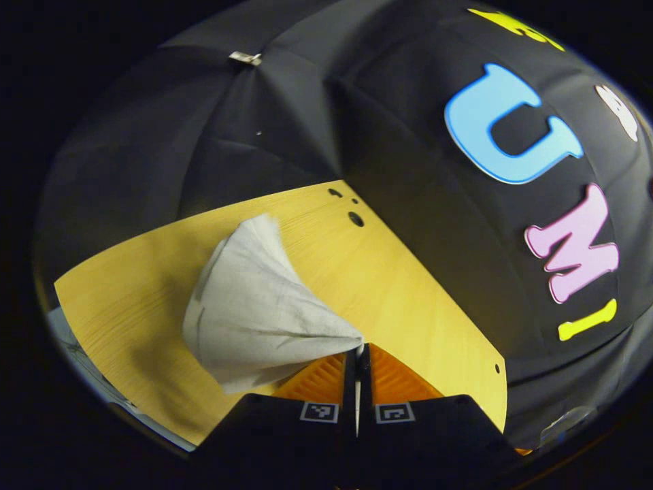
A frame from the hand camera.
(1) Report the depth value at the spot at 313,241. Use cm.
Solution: 41.4 centimeters.
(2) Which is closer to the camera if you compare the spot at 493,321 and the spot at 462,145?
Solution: The spot at 462,145.
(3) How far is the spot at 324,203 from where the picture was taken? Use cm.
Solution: 54.6 centimeters.
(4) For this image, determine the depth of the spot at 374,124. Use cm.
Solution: 50.7 centimeters.
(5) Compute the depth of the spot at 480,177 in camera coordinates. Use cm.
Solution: 39.9 centimeters.
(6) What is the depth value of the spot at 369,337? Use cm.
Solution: 32.7 centimeters.
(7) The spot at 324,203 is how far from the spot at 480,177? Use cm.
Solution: 39.8 centimeters.
